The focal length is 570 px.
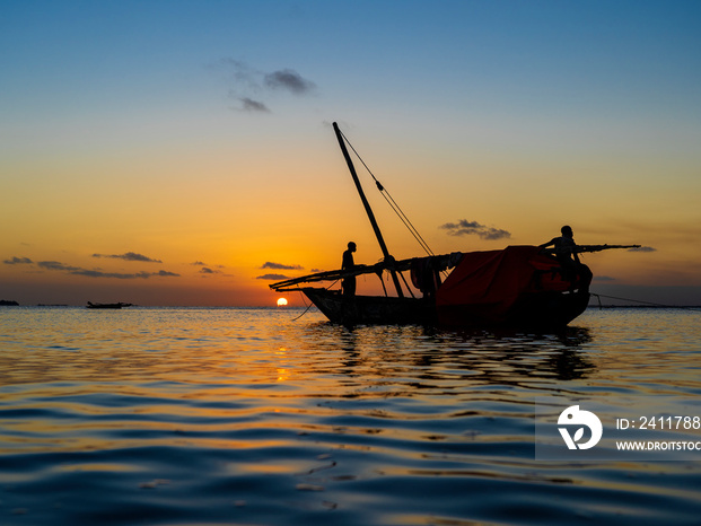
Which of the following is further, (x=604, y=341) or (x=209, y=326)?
(x=209, y=326)

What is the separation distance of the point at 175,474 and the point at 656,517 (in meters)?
2.99

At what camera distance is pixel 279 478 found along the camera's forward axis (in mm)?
3796

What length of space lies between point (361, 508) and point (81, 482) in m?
1.90

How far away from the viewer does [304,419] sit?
5.80 m

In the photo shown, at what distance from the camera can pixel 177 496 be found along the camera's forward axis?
3453mm

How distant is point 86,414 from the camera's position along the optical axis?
6.27 metres

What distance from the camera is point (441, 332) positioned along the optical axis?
2090 centimetres

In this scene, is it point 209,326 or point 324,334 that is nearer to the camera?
point 324,334

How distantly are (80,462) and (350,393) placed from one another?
149 inches

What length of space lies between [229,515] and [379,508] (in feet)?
2.74

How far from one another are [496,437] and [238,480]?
2.33m

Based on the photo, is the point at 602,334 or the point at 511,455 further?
the point at 602,334

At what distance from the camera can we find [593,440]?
188 inches

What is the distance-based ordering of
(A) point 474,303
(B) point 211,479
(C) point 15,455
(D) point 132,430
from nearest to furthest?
(B) point 211,479, (C) point 15,455, (D) point 132,430, (A) point 474,303

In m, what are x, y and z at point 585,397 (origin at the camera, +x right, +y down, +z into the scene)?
(2.86, 1.64, 6.90)

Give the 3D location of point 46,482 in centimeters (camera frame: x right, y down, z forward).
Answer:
(-199, 144, 375)

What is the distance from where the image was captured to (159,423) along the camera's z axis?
18.7 feet

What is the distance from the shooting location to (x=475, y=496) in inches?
134

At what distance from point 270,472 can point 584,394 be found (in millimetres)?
4788

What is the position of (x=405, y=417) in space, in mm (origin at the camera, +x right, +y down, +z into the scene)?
(574, 1596, 5884)

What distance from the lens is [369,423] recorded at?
18.2 ft

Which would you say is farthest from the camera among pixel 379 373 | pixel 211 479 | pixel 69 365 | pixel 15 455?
pixel 69 365
